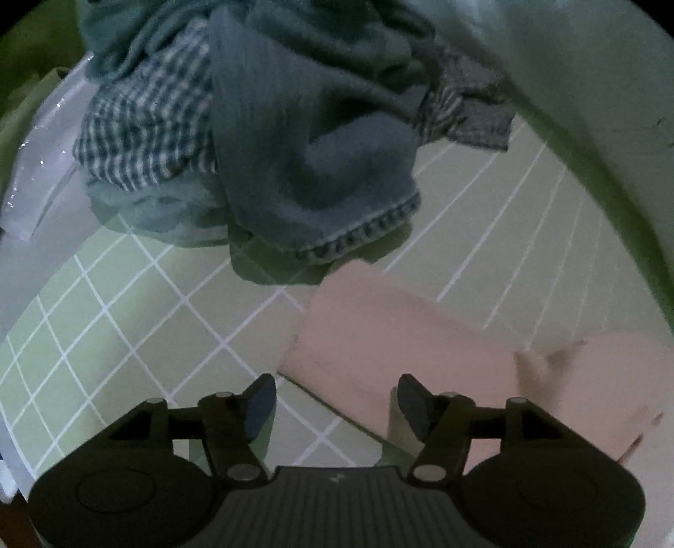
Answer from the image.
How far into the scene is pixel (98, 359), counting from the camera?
approx. 149 millimeters
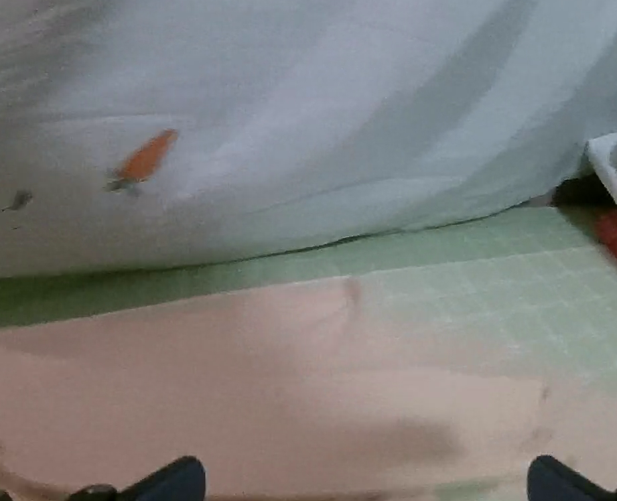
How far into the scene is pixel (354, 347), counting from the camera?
approx. 361 millimeters
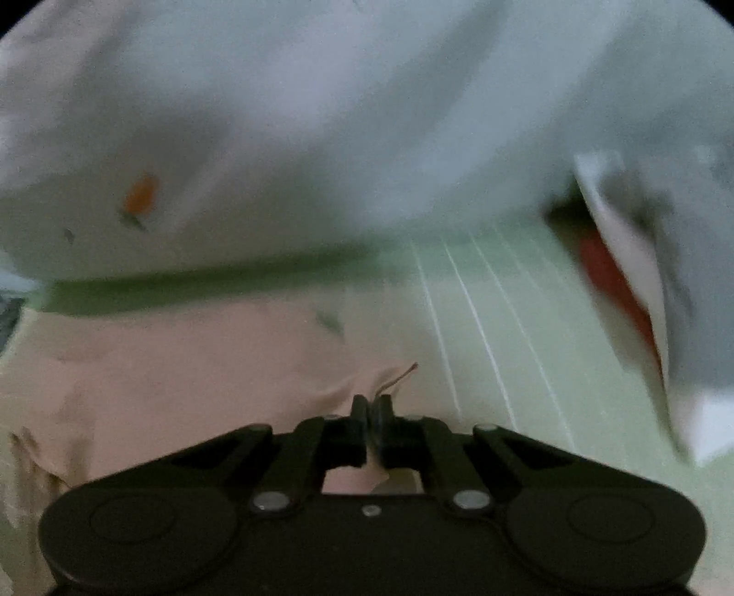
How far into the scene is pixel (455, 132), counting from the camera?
approx. 260 millimeters
